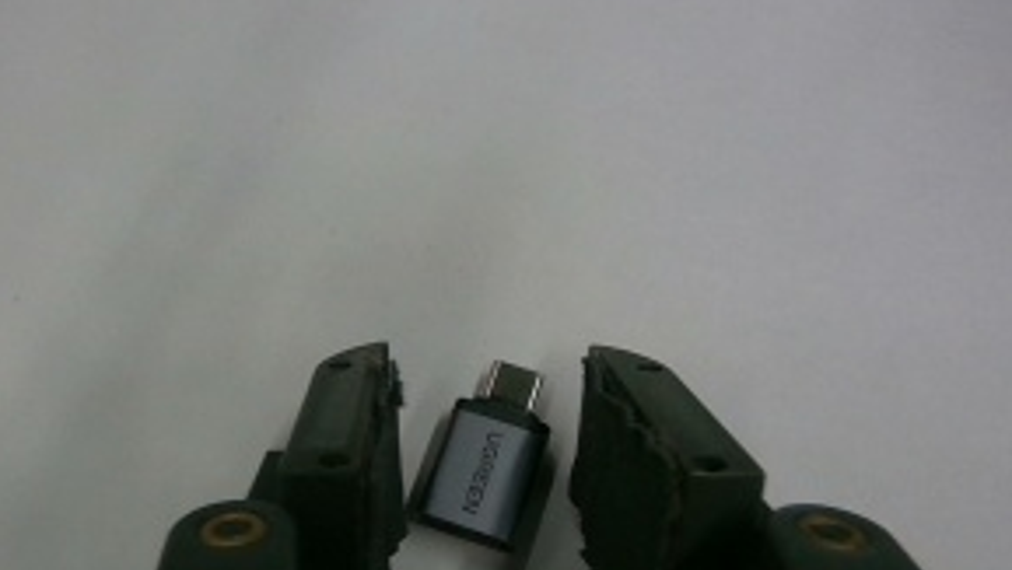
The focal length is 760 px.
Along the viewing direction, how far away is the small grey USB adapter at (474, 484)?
4.1 in
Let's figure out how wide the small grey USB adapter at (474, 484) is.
0.6 in
